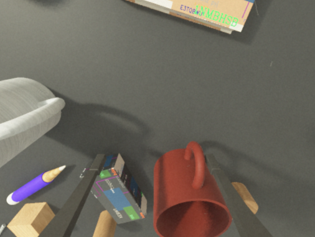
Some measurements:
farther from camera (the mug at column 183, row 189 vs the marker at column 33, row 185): The marker
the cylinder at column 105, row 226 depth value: 0.242 meters
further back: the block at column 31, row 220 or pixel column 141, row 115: The block at column 31, row 220
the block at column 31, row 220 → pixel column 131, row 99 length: 0.258 meters
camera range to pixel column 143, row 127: 0.190 meters
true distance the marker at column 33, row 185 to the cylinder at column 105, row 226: 0.131 meters
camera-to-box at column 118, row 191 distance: 0.199 meters
